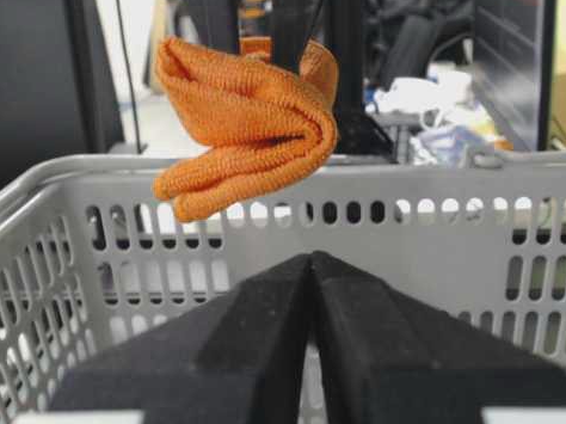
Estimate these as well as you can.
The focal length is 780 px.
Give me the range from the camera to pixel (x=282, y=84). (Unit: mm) around 207 millimetres
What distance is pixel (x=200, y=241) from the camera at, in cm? around 45.8 centimetres
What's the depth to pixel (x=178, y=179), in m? around 0.223 metres
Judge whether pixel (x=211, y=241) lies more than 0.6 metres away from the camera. no
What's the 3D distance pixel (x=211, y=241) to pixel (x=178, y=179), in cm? around 23.6 centimetres
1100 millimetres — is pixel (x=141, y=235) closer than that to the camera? yes
